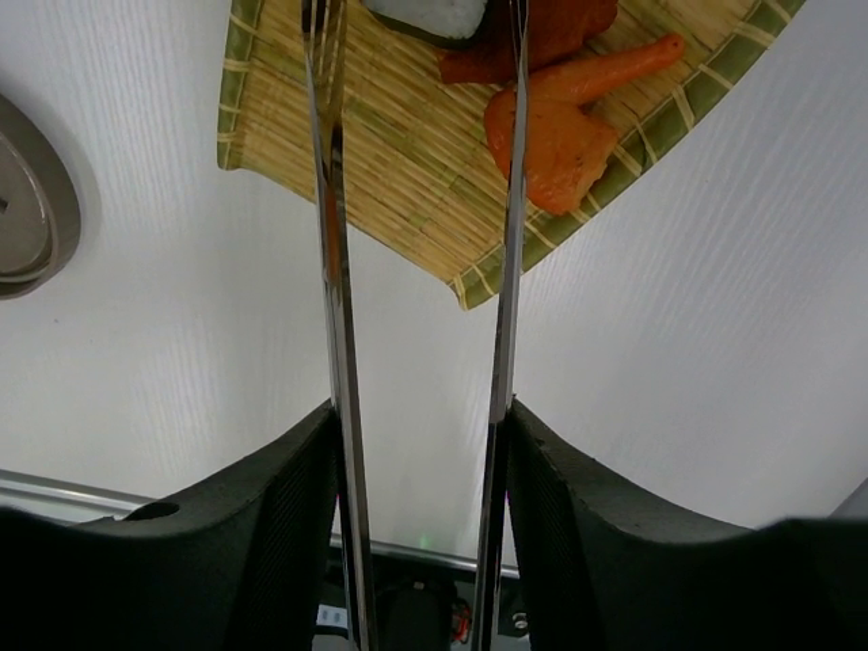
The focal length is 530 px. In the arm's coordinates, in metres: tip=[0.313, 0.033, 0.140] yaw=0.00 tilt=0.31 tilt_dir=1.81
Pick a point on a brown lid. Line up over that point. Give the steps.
Brown lid: at (41, 220)
Spot straight below the gripper: (440, 254)
Offset right in the picture ≈ -0.200 m
Offset up in the picture ≈ -0.001 m
Picture right, in the arm's axes = (cos(yaw), sin(yaw)) = (cos(0.00), sin(0.00)) = (1.000, 0.000)
Picture up, in the arm's axes = (-sin(yaw), cos(yaw)) = (0.000, 1.000)
Move = offset right × picture right + offset up × picture up = -0.200 × (1.000, 0.000) + (-0.001) × (0.000, 1.000) = (-0.200, -0.001) m
Goal = tip + move = (0.313, 0.033) + (-0.200, -0.001) = (0.113, 0.032) m
Distance to move = √((-0.200)² + (-0.001)²) = 0.200 m
Lined up before moving (within 0.02 m)? 0.200 ≥ 0.02, so no
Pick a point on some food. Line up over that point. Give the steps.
Food: at (562, 26)
Spot straight below the gripper: (440, 254)
Offset right in the picture ≈ 0.040 m
Offset up in the picture ≈ 0.088 m
Picture right, in the arm's axes = (cos(yaw), sin(yaw)) = (cos(0.00), sin(0.00)) = (1.000, 0.000)
Picture up, in the arm's axes = (-sin(yaw), cos(yaw)) = (0.000, 1.000)
Move = offset right × picture right + offset up × picture up = 0.040 × (1.000, 0.000) + 0.088 × (0.000, 1.000) = (0.040, 0.088) m
Goal = tip + move = (0.313, 0.033) + (0.040, 0.088) = (0.353, 0.121) m
Distance to move = √(0.040² + 0.088²) = 0.097 m
Lined up before moving (within 0.02 m)? 0.097 ≥ 0.02, so no
